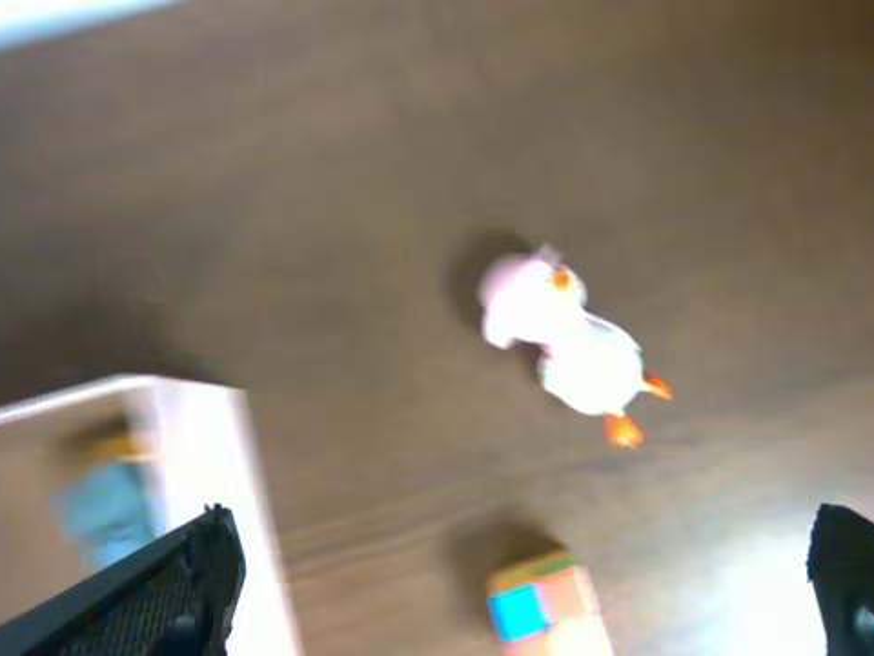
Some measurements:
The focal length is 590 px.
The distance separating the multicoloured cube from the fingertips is 246 millimetres.
